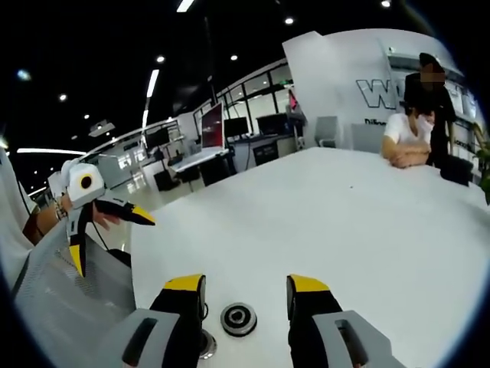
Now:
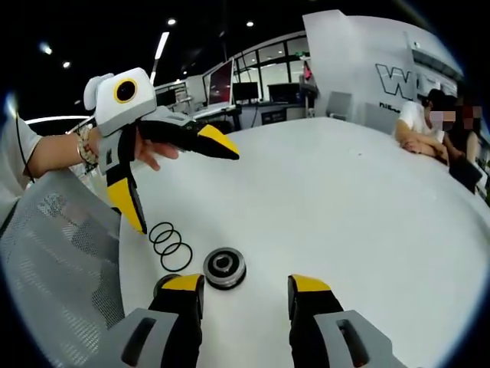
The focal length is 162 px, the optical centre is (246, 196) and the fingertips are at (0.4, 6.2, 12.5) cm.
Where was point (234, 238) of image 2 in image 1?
[240, 288]
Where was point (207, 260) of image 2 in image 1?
[223, 314]
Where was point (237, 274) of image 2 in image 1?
[250, 324]
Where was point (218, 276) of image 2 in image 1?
[233, 327]
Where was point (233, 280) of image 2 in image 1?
[246, 329]
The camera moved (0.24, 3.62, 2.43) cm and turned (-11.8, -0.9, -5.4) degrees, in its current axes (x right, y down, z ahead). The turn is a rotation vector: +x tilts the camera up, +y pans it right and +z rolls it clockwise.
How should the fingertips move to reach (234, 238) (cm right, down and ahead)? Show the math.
In image 1: (240, 288)
Lens distortion: too large to triangulate
Depth ≈ 19.5 cm
Right of the camera = (x - centre x) · depth / focal length = (234 - 246) · 19.5 / 162 = -1.4 cm
Down from the camera = (y - centre y) · depth / focal length = (238 - 196) · 19.5 / 162 = 5.1 cm
Offset = (right, down, depth) - fingertips = (-1.4, 5.1, 19.5) - (0.4, 6.2, 12.5) = (-1.8, -1.1, 7.0) cm
Between the fingers? no
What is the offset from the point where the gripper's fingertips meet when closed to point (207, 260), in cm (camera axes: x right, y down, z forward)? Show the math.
In image 1: (223, 314)
Lens distortion: too large to triangulate
Depth ≈ 15.3 cm
Right of the camera ≈ -3.9 cm
Down from the camera ≈ 6.4 cm
Offset = (right, down, depth) - fingertips = (-3.9, 6.4, 15.3) - (0.4, 6.2, 12.5) = (-4.3, 0.2, 2.8) cm
Between the fingers? no
